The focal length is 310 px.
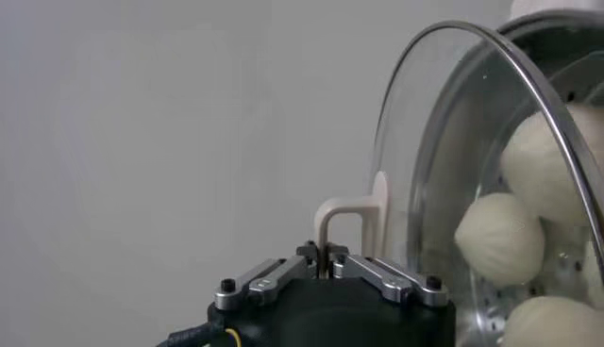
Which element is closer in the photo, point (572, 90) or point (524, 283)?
point (572, 90)

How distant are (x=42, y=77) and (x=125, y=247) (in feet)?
1.105

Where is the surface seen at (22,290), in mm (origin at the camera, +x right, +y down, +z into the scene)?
(-523, 211, 568)

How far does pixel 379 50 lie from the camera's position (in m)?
0.526

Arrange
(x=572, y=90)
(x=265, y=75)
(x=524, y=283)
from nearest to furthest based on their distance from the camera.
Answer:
1. (x=572, y=90)
2. (x=524, y=283)
3. (x=265, y=75)

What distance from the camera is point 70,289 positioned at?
1.870 feet

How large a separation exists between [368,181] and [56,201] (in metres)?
0.568

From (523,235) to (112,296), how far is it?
0.648 m

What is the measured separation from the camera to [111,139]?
1.818ft

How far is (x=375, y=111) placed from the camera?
0.535m

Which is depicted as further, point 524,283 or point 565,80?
point 524,283

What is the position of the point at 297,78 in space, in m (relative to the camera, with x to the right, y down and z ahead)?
(-0.012, -0.169, 0.537)

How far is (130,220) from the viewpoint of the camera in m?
0.563

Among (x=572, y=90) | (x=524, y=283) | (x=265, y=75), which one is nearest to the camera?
(x=572, y=90)

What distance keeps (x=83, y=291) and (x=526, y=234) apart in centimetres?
69.2

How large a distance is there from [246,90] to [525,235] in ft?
1.485

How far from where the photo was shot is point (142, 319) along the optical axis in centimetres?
57.1

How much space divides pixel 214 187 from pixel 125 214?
0.569 ft

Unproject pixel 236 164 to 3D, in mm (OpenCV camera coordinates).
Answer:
(-122, -21, 550)

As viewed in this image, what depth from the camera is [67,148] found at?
557 millimetres

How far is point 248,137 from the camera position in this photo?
547 millimetres

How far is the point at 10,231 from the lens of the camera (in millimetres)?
562
